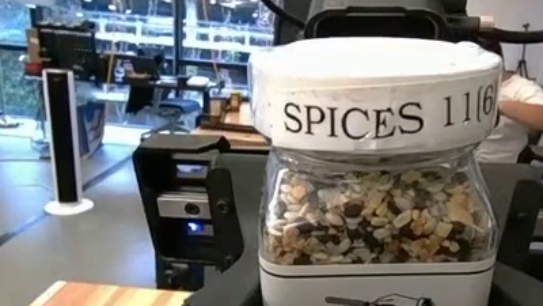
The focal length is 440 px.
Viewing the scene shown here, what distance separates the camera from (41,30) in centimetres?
371.3

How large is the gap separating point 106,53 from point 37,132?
3.568 feet

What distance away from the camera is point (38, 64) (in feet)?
12.198

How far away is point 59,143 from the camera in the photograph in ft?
10.948

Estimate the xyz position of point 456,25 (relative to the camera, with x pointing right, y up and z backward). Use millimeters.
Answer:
(84, 58, -197)

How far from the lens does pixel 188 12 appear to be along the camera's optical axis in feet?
13.419

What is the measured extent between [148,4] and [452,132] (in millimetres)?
4344

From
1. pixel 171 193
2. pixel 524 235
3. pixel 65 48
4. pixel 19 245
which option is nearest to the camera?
pixel 524 235

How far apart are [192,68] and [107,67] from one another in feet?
2.304

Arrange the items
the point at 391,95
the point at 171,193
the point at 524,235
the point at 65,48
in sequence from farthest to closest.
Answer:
the point at 65,48
the point at 171,193
the point at 524,235
the point at 391,95

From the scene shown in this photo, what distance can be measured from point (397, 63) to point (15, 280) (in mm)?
2681

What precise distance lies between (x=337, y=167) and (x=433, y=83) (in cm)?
2.0

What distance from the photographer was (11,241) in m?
2.753

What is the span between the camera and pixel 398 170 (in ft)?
0.229

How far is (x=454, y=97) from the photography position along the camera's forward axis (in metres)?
0.064

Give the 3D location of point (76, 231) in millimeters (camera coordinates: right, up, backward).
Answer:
(-1232, -510, -2920)

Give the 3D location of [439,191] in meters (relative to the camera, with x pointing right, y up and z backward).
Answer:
(0.028, -0.006, -0.070)

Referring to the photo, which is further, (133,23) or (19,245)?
(133,23)

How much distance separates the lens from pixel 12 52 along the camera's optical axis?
4.260 m

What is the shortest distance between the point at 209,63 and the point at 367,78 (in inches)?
164.42

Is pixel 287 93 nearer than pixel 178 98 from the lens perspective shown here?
Yes

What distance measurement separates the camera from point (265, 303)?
7.8 centimetres

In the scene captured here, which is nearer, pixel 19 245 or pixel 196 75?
pixel 19 245
